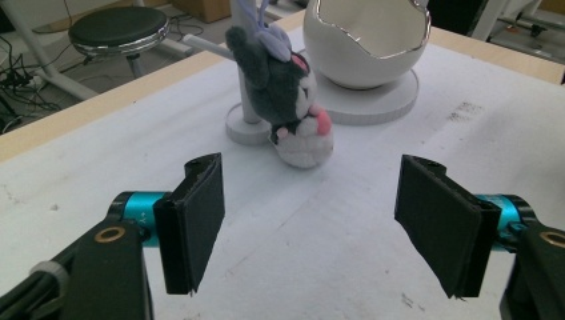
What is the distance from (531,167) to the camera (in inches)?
10.76

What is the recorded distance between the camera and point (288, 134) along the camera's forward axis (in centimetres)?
24.4

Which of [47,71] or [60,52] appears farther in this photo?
[60,52]

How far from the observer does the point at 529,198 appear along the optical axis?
249 mm

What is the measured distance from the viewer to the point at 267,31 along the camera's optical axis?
213 millimetres

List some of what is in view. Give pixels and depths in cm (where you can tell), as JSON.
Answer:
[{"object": "bowl", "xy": [365, 40]}, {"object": "plush toy", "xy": [293, 111], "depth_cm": 22.8}]

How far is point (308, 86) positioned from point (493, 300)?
0.20 meters

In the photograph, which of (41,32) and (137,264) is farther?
(41,32)

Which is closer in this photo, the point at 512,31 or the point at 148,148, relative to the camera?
the point at 148,148

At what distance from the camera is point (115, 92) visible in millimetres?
387

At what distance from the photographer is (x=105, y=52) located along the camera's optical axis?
2.915 feet

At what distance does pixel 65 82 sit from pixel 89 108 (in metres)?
1.34

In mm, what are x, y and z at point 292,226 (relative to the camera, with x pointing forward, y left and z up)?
(230, -8, -52)

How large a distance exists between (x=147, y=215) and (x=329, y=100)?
0.896 feet

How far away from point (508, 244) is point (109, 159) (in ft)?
1.00

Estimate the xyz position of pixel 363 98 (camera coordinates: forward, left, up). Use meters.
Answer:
(0.327, -0.091, 0.070)

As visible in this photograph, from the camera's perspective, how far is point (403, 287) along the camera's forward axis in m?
0.20

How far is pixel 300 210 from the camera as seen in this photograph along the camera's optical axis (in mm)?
240
